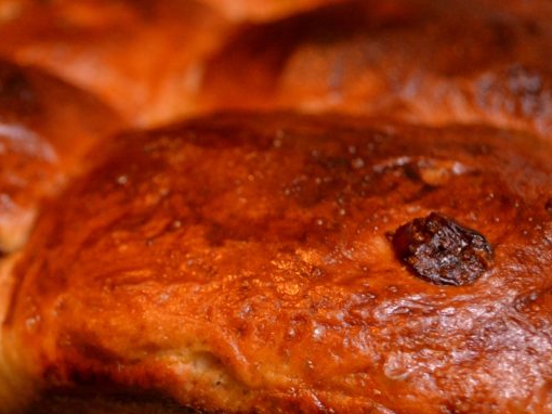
### What is the distance between the camera and the dark raisin at [443, 250]?
Options: 5.5 inches | 9.8 inches
5.5 inches

### Tell me how far into the scene the bun top at [364, 297] sits, measured from the camera.
Options: 2.5 inches | 3.7 inches | 1.7 inches | 5.4 inches
5.4 inches

### Distance between the bun top at [364, 297] and the dark raisin at [443, 250] please
In inches, please.
0.4 inches

### Distance of the point at [353, 373] from the lens?
Options: 3.2 inches | 8.7 inches | 5.3 inches | 1.9 inches
5.3 inches

### Please compute the straight-line distance between the point at [353, 373] and the point at [65, 309].
Options: 2.1 inches | 1.4 inches
1.4 inches

### Please compute the straight-line distance between the point at [193, 279] and the point at [307, 184].
Options: 0.7 inches | 1.5 inches
0.7 inches

### What distance separates the point at [307, 184] from the camera?
Options: 5.9 inches | 3.4 inches
5.9 inches

